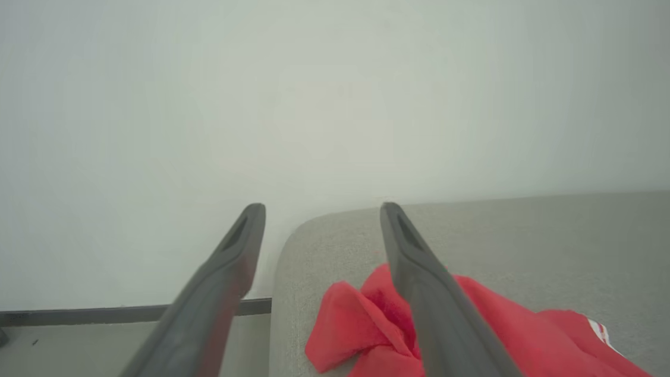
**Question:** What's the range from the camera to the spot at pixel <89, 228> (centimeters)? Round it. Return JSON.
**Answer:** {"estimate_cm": 56}

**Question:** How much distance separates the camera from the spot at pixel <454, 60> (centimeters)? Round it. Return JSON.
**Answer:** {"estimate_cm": 46}

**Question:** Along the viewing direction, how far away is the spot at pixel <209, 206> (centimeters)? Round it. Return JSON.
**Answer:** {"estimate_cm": 56}

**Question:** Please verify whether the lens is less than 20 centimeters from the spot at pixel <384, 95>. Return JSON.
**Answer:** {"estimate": false}

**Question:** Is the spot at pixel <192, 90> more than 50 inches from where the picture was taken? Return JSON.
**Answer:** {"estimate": false}

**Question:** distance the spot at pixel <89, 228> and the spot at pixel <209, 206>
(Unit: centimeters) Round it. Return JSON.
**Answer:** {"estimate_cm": 26}

